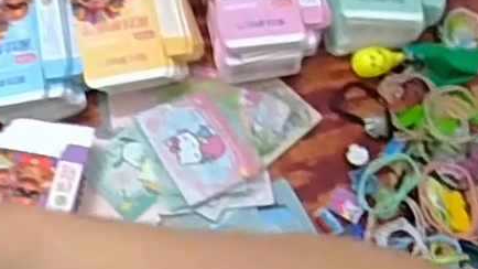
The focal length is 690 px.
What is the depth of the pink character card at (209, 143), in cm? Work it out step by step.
Edge pixels: (173, 98), (230, 194)
True size: about 8.7 cm
Apparent size = sqrt((230 - 173)^2 + (194 - 98)^2) = 112 px
Depth = focal length * true size / apparent size = 690 * 8.7 / 112 = 53.6 cm
